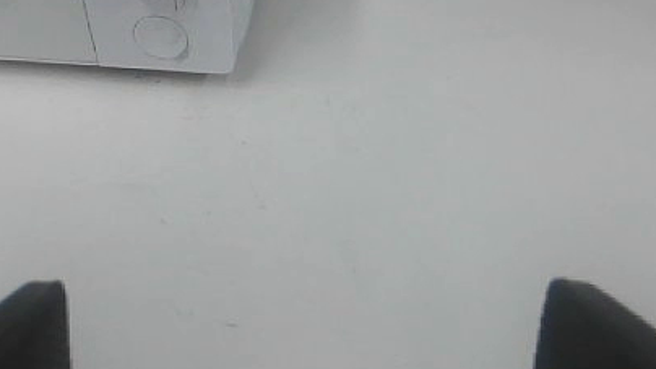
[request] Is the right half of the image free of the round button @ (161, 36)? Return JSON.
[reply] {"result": "yes"}
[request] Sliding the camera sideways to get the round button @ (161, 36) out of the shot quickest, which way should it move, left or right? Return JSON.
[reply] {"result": "right"}
